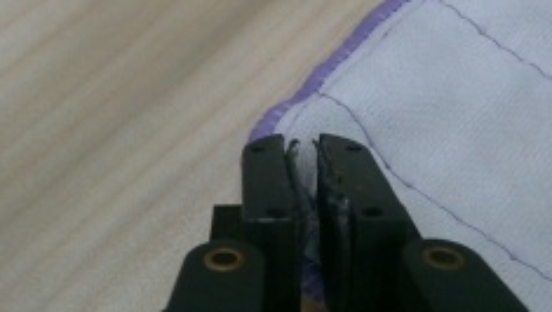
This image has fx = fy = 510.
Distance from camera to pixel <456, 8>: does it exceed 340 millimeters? nope
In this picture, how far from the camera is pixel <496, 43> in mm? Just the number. 130
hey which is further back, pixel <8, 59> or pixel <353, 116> pixel <8, 59>
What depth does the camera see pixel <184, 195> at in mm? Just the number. 120
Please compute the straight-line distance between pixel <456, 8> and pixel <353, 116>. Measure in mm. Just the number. 54
